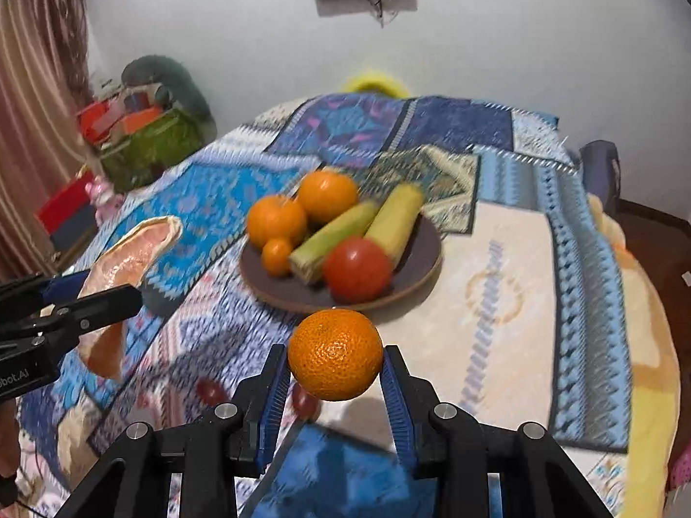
Prompt: Is the red tomato at [358, 269] more than 2 cm wide from edge to edge?
Response: yes

Prompt: Which 3D move takes the red tomato at [358, 269] to the dark brown round wooden bowl at [288, 294], stated as camera left/right, up/down and forward/back distances? (in centimeters) Count right and down and forward as positive.
Response: [-5.5, 1.9, 3.9]

